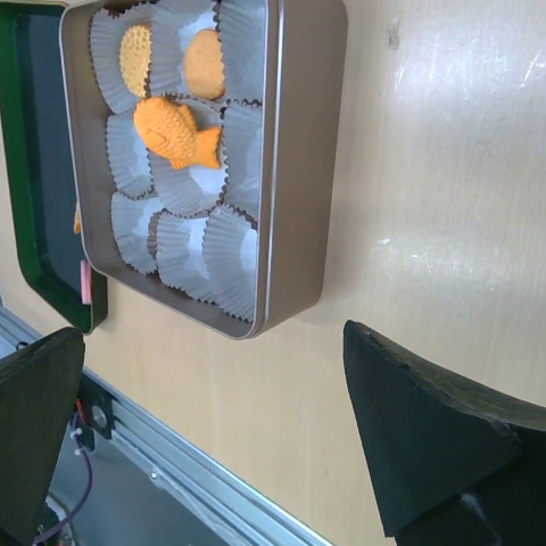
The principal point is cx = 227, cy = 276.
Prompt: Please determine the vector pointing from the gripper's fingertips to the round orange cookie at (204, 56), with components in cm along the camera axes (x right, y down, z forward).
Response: (-0.9, -15.2, 12.1)

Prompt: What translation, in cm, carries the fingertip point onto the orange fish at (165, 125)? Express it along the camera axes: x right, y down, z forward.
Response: (-3.3, -11.2, 12.8)

